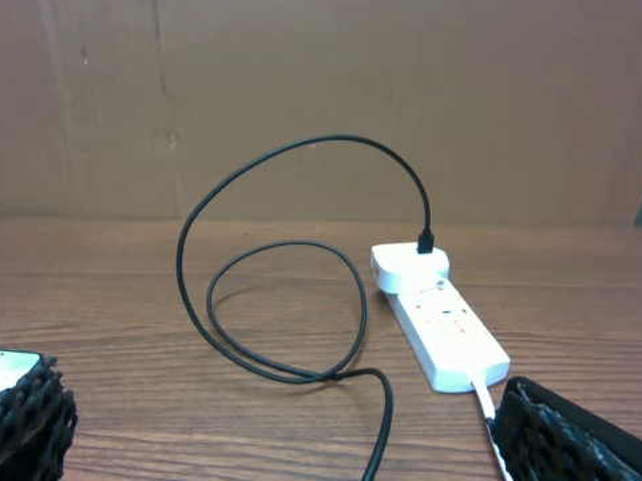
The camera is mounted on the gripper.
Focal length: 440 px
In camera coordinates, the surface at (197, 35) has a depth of 52.5 centimeters.
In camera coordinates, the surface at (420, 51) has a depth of 54.3 centimeters.
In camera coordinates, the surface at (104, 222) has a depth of 60.7 centimeters.
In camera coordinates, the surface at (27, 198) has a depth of 61.2 centimeters.
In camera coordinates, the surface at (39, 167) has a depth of 59.2 centimeters.
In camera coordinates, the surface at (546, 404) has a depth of 8.3 centimeters.
